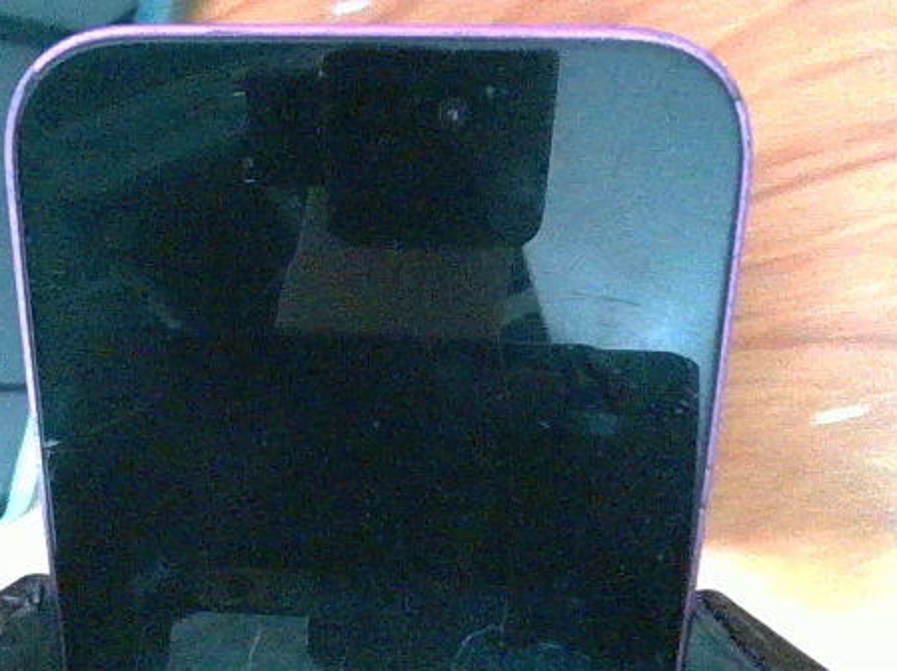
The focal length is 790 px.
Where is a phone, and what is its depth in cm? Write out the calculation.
Location: (376, 292)
Edges: (41, 426), (715, 429)
Size in the image = sqrt((715 - 41)^2 + (429 - 426)^2) = 674 px
True size ≈ 6.8 cm
Depth = focal length * true size / size in the image = 790 * 6.8 / 674 = 8.0 cm
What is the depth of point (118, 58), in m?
0.07
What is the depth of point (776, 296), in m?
0.10
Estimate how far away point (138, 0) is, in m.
0.11
